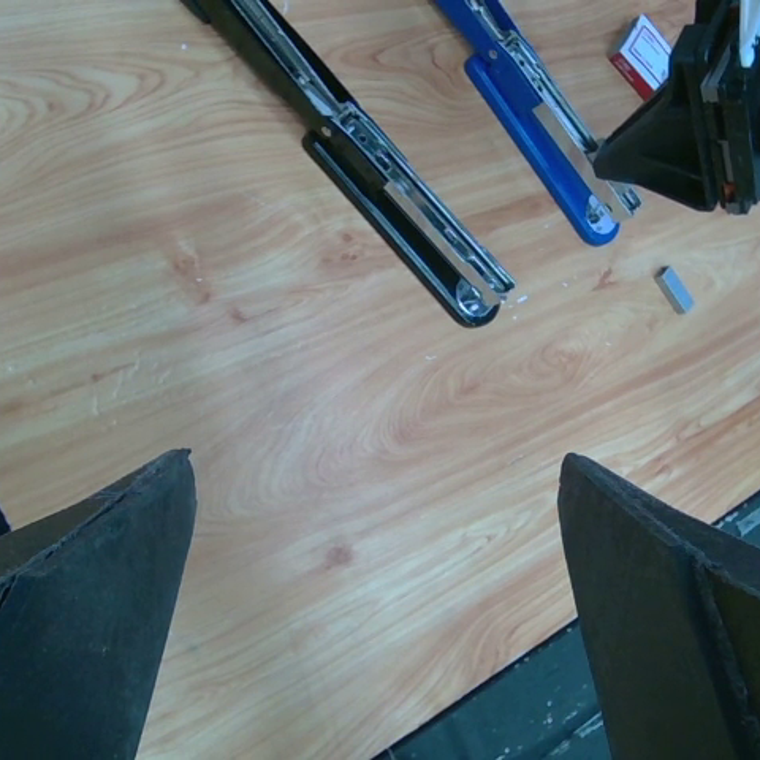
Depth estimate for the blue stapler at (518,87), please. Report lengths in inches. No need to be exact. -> 16 inches
